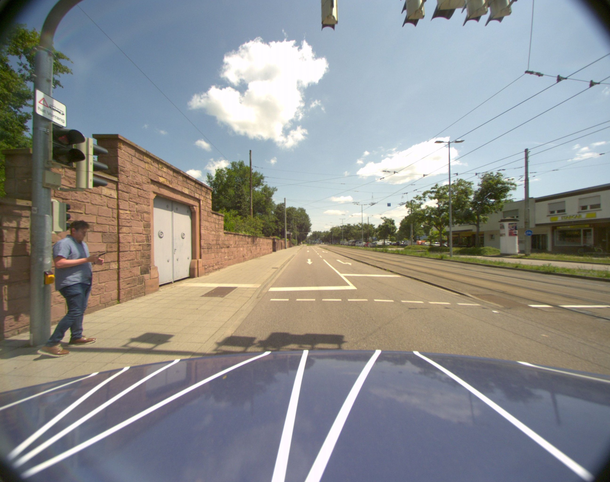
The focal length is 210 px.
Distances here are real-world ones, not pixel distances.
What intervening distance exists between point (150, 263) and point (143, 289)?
0.74 m

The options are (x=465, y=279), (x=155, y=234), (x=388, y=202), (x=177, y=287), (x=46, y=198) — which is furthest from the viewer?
(x=388, y=202)

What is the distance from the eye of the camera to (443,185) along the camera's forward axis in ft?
112

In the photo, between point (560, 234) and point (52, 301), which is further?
point (560, 234)

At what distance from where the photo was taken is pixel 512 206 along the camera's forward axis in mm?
30068

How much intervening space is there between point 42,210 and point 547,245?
42382 millimetres

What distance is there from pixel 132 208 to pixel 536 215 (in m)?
39.9

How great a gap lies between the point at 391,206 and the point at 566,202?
20.5 metres

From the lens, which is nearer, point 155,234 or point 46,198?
point 46,198

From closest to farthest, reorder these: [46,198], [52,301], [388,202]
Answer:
[52,301]
[46,198]
[388,202]

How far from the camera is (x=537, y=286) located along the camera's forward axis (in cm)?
808

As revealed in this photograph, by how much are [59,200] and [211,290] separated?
4539mm

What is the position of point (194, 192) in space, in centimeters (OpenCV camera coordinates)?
(-439, -199, 837)

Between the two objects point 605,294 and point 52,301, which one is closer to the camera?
point 52,301

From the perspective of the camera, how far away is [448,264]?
50.7ft

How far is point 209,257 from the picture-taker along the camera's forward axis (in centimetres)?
955

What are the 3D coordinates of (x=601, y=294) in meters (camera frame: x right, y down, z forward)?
(9.47, 1.63, 6.86)

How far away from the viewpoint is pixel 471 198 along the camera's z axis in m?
29.4

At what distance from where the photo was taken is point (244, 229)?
18.4 metres

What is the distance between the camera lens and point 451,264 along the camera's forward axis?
50.2 feet

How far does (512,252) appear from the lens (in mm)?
23277

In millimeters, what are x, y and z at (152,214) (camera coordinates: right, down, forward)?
(-4676, -877, 6525)

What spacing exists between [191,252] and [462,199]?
32394 mm
